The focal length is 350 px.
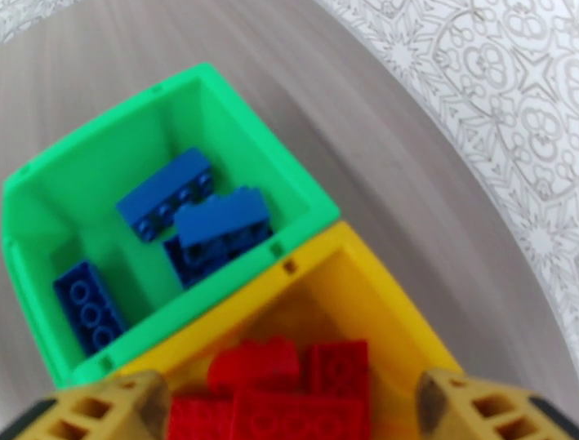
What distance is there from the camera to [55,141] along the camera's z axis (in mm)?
233

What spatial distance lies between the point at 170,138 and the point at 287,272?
4.72 inches

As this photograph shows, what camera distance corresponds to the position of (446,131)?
0.330m

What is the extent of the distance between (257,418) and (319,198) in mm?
113

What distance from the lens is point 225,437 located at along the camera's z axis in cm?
15.5

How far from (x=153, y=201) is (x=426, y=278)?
7.75 inches

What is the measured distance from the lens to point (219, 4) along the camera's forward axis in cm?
33.0

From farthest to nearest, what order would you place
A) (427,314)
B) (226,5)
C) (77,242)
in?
(226,5) > (427,314) > (77,242)

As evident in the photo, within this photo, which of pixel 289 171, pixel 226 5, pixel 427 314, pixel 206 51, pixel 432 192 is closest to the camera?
pixel 289 171

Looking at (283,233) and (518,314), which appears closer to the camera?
(283,233)

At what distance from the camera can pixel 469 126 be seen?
30.0cm

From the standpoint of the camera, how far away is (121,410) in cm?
6.4

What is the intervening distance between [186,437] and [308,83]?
0.955ft

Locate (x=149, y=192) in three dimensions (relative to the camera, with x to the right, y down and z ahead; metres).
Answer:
(-0.085, -0.017, 0.194)

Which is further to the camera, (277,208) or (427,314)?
(427,314)

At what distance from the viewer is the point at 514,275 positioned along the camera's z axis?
0.253 m

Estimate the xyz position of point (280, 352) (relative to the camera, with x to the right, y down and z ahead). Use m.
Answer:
(-0.005, 0.070, 0.172)

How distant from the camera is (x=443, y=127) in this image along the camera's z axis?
1.089 ft

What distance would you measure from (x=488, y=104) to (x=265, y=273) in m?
0.268

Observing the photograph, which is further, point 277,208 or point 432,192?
point 432,192

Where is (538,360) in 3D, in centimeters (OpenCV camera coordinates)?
(22.8, 12.8, 22.5)

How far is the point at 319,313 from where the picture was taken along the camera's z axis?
209mm

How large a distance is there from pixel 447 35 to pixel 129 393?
35.4 cm
